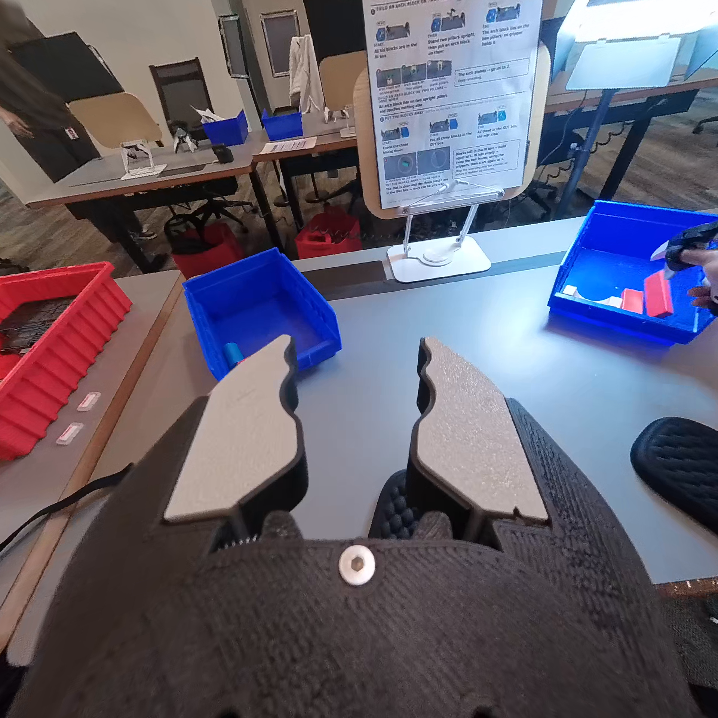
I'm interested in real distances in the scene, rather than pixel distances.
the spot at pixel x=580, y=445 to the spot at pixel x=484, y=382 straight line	42.9 cm.
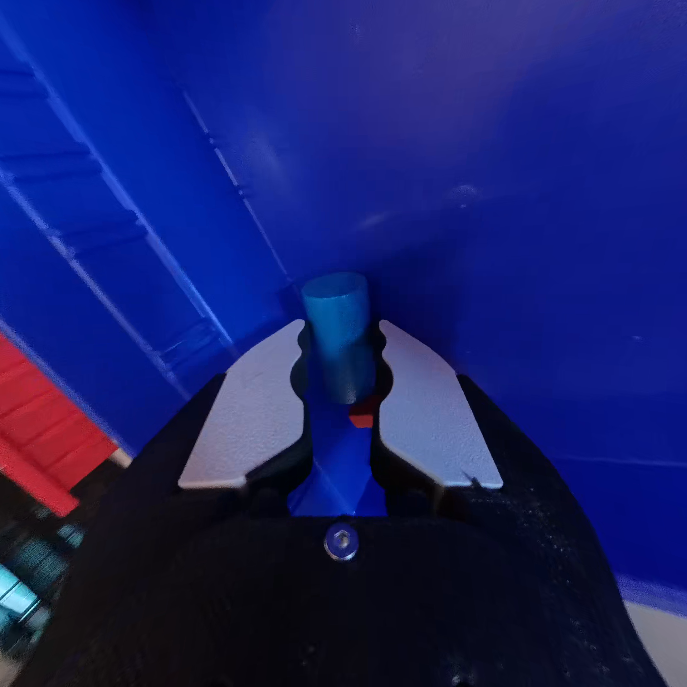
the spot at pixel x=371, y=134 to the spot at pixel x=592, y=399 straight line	13.8 cm.
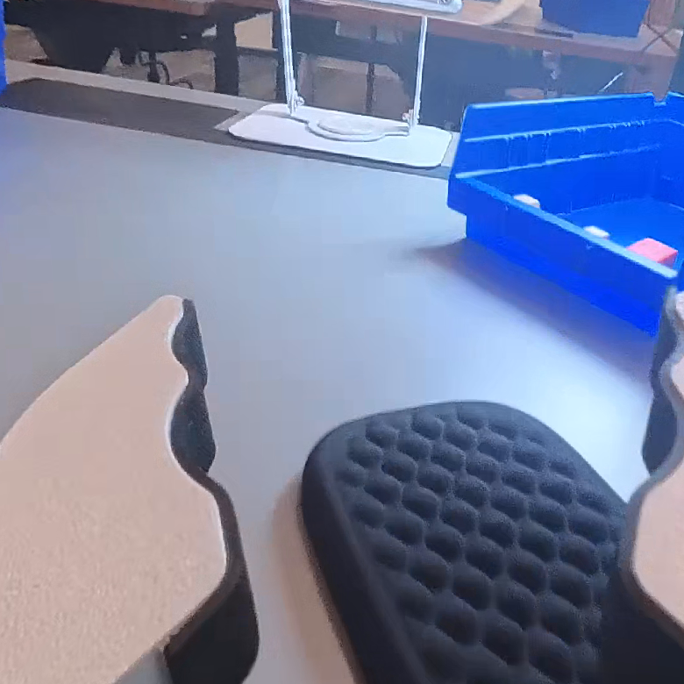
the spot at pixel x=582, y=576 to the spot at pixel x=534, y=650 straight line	3.8 cm.
